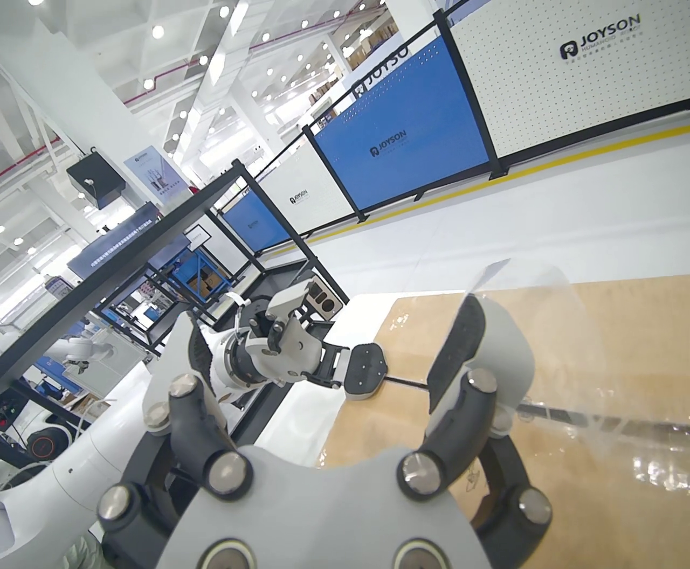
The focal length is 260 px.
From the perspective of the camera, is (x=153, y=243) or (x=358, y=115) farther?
(x=358, y=115)

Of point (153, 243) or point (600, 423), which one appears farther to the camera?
point (153, 243)

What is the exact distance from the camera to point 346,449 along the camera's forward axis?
0.235 meters

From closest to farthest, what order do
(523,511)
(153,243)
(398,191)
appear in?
(523,511) < (153,243) < (398,191)

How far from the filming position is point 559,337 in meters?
0.198

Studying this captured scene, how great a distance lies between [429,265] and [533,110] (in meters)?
1.313

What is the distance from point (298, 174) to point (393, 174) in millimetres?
1058

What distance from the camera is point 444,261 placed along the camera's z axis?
1.653 metres

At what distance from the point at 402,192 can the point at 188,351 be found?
2757mm

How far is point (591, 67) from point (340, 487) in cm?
238.9

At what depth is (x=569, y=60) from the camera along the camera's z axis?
4.543 feet

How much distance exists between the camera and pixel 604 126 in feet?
5.058

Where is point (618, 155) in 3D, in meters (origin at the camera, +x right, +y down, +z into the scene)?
(1.645, -0.783, 1.407)

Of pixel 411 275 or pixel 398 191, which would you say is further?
pixel 398 191

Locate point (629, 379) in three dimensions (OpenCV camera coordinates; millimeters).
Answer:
(184, 59, 155)

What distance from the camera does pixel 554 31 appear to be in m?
1.320

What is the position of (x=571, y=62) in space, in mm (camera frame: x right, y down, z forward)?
(1378, -1349, 1387)

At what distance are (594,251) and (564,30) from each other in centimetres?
134.0

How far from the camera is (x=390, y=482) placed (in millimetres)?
62

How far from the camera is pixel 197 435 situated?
2.75 inches

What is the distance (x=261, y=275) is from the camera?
1024mm

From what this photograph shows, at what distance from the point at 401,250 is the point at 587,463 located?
1.960 meters

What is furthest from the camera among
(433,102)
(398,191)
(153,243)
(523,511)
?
(398,191)
